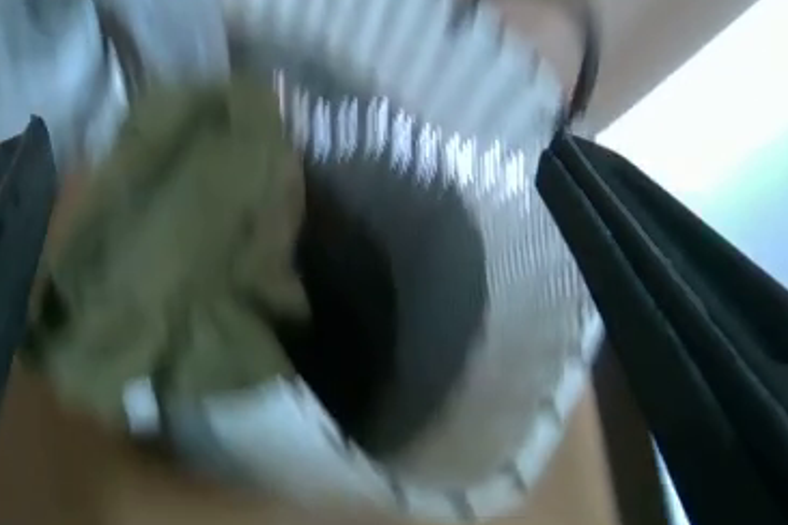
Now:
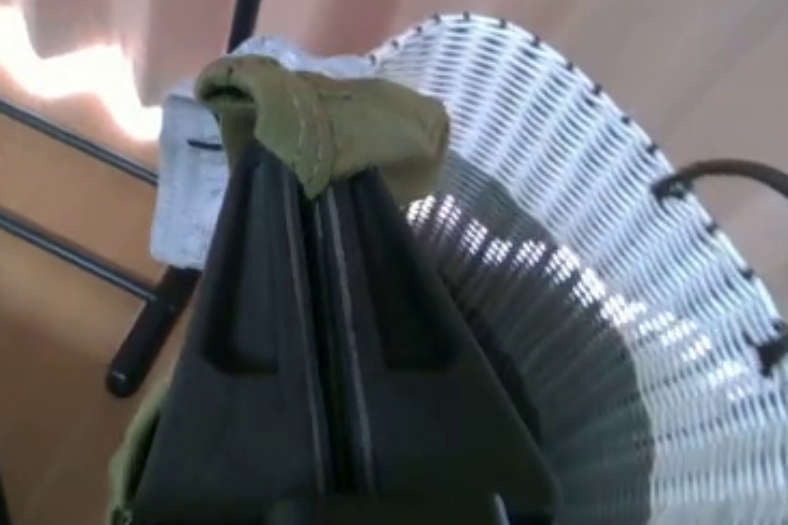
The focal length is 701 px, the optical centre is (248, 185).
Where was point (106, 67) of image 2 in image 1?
out of view
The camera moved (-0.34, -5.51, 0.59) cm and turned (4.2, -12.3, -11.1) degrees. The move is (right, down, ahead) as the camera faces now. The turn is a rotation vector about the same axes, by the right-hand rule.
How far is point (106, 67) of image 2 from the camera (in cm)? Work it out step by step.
Same point in image 1: out of view, so can't triangulate
Depth by eye ≈ 100.5 cm
